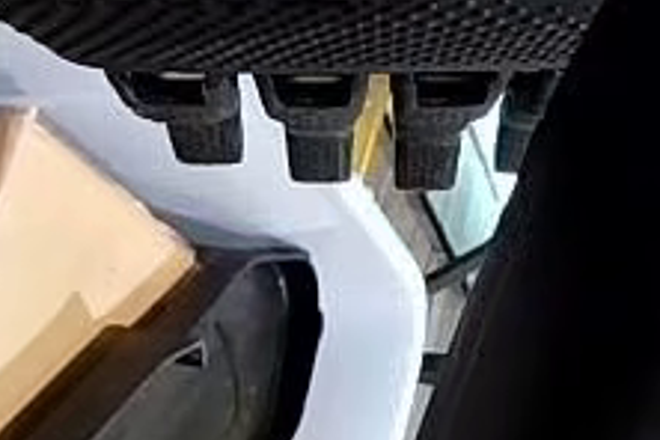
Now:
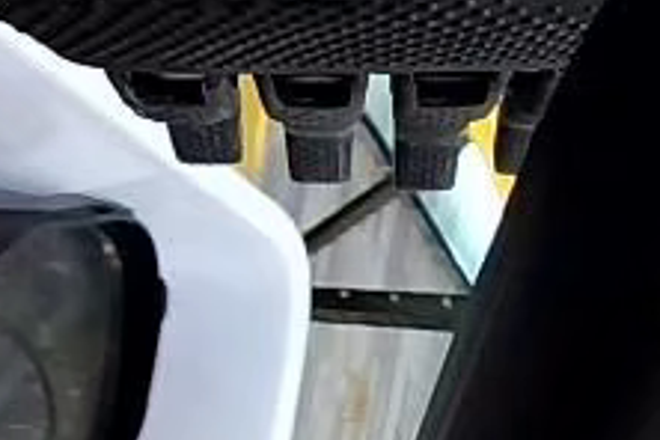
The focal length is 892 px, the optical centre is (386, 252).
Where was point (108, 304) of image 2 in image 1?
[277, 325]
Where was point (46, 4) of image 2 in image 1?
on the gripper
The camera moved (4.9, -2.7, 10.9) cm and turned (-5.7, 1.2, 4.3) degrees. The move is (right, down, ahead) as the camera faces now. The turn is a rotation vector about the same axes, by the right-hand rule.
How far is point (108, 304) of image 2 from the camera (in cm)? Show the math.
Same point in image 1: (277, 325)
Lens distortion: small
Without the rotation = (277, 325) rotated by (5.7, -1.2, -4.3) degrees = (261, 245)
Parallax in x = 261 − 108 = 153 px
Pixels from centre = 261 − 386 = -125 px
Depth = (focal length × move right − pixels from centre × move ahead) / parallax = (892 × 4.9 − (-125) × 10.9) / 153 = (4370.8 − (-1362.5)) / 153 = 5733.3 / 153 = 37.5 cm
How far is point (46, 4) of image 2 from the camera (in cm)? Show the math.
Same point in image 1: it moves with the camera, so can't triangulate
Estimated depth ≈ 7.5 cm
